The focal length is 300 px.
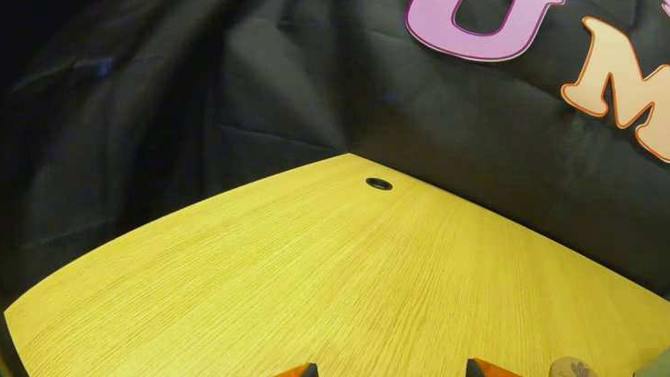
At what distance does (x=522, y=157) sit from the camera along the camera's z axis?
530 mm

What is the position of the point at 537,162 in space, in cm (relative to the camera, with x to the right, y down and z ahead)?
(42.1, -8.7, 51.4)

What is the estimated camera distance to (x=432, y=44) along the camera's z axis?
0.541m

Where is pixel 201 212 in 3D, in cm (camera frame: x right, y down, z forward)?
(-17.6, 2.6, 35.4)

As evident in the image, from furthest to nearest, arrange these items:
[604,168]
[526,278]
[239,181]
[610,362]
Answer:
[239,181] → [604,168] → [526,278] → [610,362]

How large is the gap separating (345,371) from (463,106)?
58.7cm

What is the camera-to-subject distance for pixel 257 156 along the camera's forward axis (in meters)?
0.725

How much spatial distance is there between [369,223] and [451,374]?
269 millimetres

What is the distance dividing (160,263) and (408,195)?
45.9cm

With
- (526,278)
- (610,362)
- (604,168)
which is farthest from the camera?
(604,168)

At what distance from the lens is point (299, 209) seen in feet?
1.359

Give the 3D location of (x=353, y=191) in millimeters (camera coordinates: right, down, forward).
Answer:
(32, 5, 524)

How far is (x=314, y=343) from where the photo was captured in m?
0.201

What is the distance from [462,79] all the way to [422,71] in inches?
3.45

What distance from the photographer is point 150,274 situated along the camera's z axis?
9.04 inches

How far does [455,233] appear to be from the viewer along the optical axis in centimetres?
44.7

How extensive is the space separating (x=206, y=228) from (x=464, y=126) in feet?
1.747

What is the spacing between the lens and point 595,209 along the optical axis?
0.462 metres

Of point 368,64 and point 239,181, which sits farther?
point 239,181

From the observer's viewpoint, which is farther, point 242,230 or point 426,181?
point 426,181

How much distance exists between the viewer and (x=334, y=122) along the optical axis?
2.223ft

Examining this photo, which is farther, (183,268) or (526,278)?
(526,278)

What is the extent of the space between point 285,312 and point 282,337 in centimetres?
3.0
